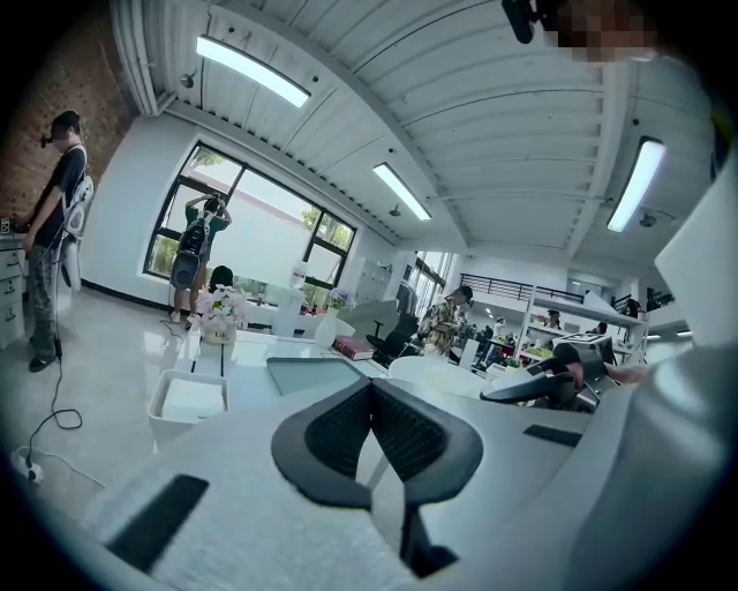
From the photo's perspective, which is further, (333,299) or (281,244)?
(281,244)

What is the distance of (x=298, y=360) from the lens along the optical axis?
1.950 ft

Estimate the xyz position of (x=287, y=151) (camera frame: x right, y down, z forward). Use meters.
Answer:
(-1.321, -2.324, 2.231)

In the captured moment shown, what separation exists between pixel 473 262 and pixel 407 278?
275.5 centimetres

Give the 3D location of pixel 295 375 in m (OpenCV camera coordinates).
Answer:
(-0.232, 0.261, 0.501)

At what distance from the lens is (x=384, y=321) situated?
3.68 m

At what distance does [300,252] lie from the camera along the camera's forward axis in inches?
129.09

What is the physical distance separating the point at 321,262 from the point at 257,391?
138.60 inches

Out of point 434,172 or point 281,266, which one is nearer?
point 434,172

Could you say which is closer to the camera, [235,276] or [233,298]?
[233,298]

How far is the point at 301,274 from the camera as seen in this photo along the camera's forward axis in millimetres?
2759

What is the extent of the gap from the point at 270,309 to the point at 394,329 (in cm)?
223.8

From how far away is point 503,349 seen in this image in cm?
434.2

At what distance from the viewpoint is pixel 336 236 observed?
3751 millimetres

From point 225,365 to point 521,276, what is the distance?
6787mm

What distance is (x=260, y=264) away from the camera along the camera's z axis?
110.43 inches

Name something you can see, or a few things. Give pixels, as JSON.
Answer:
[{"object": "plate", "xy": [429, 374]}]

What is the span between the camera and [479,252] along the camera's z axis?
3130mm
